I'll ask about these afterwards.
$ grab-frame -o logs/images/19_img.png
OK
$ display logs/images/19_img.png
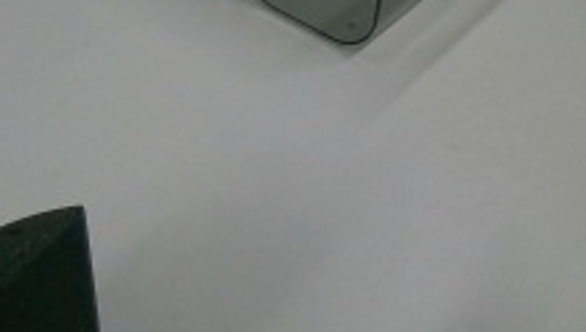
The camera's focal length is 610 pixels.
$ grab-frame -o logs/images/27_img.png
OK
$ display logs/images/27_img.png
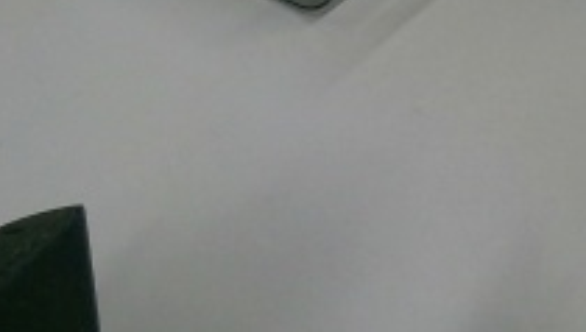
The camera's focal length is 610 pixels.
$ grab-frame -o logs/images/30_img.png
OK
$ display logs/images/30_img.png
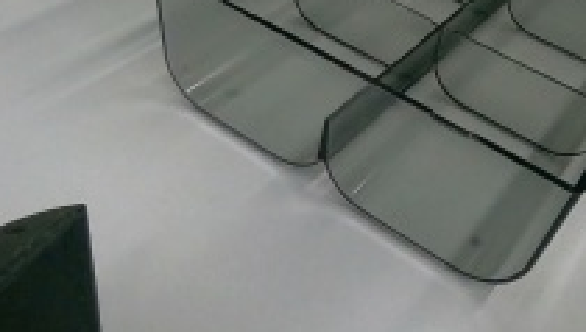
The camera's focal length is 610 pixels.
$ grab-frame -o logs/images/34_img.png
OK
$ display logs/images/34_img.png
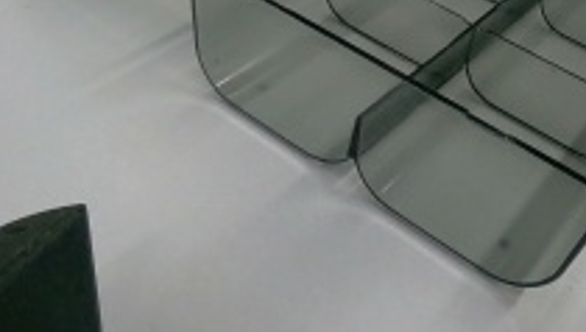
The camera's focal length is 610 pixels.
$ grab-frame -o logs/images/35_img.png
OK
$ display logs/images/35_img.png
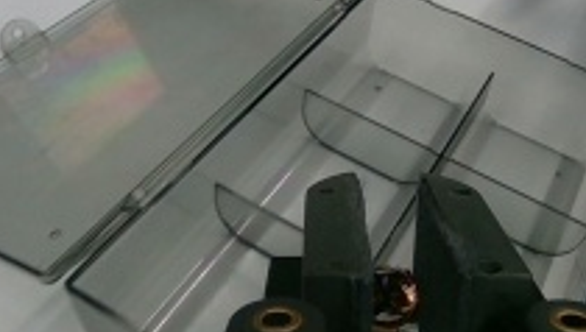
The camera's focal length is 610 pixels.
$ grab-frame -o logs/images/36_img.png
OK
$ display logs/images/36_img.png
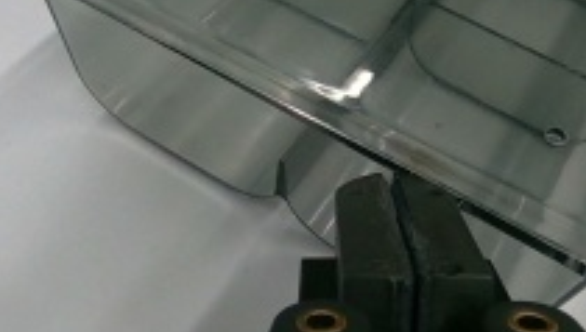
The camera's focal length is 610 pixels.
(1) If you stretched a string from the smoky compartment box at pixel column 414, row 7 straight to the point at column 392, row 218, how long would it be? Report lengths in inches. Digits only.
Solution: 3.5
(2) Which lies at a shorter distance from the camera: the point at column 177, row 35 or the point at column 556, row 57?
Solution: point at column 177, row 35
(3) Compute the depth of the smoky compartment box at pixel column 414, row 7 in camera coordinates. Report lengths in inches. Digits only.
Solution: 6.3
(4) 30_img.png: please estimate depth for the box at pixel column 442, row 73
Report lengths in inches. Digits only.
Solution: 7.7
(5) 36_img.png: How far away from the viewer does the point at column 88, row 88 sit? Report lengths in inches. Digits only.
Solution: 6.1
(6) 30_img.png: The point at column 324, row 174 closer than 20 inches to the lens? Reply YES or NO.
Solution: YES
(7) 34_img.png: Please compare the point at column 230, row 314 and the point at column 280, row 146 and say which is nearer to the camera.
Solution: point at column 230, row 314
